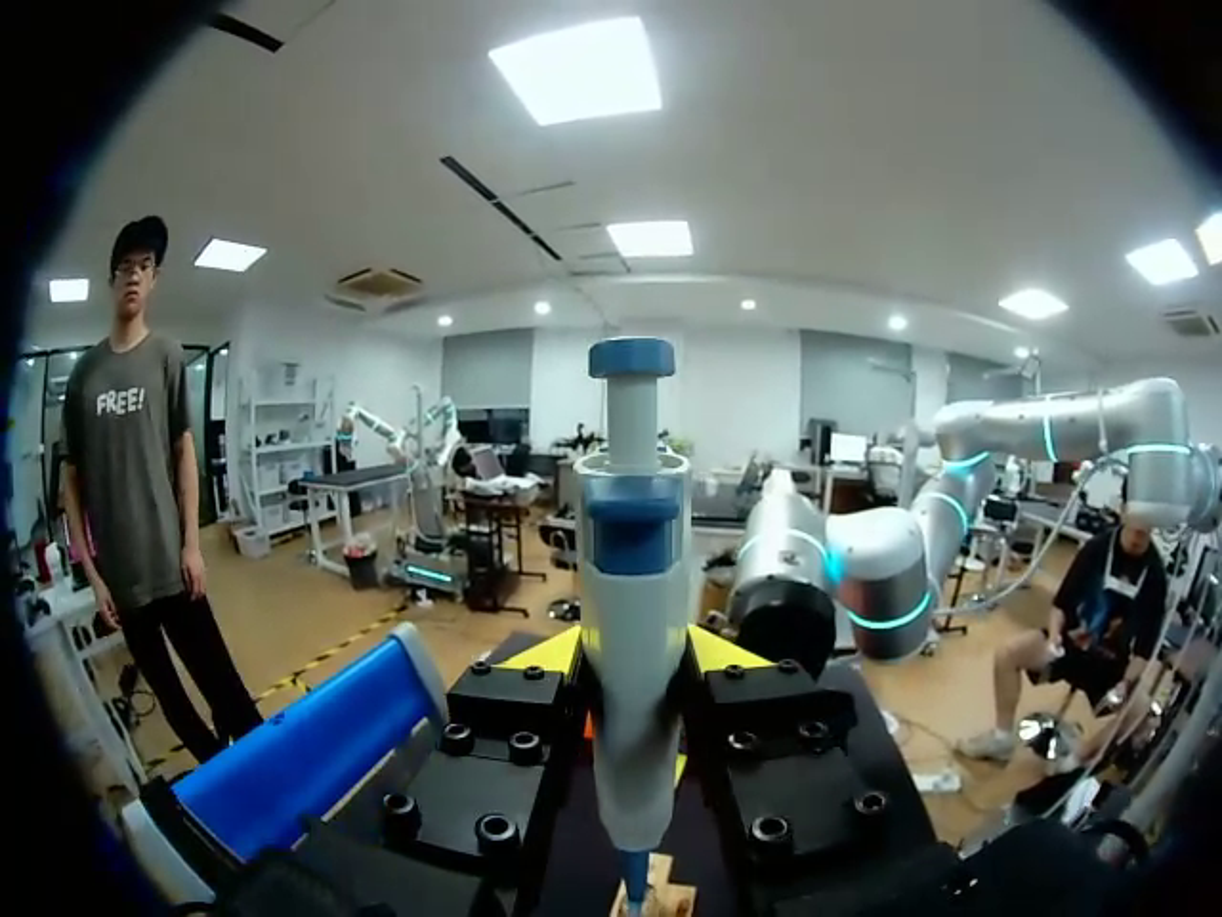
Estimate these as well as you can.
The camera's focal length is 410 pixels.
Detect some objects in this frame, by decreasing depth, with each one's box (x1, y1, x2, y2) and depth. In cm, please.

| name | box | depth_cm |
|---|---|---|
| computer monitor | [829, 432, 869, 464] | 474.0 |
| trash bin | [346, 550, 380, 590] | 237.2 |

